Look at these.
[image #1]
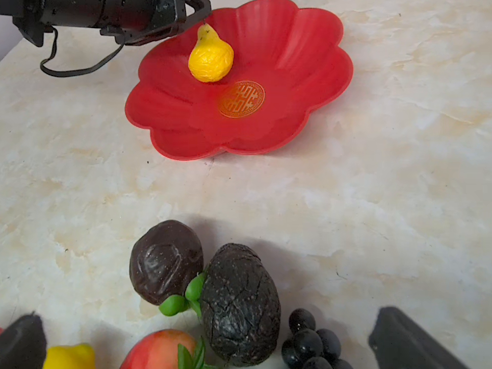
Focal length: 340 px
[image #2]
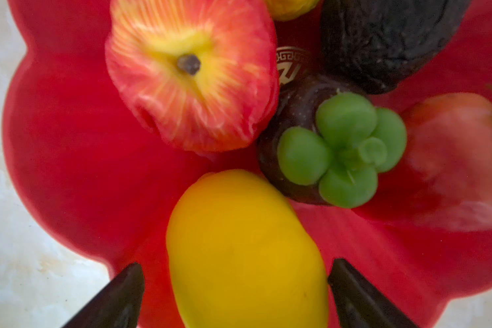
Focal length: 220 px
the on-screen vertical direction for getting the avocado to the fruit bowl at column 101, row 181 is down
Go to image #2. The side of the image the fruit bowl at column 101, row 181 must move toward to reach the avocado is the right.
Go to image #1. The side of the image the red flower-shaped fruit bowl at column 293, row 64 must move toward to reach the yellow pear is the left.
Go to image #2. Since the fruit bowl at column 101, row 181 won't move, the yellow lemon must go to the left in the image to meet it.
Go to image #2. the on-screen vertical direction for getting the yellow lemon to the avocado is up
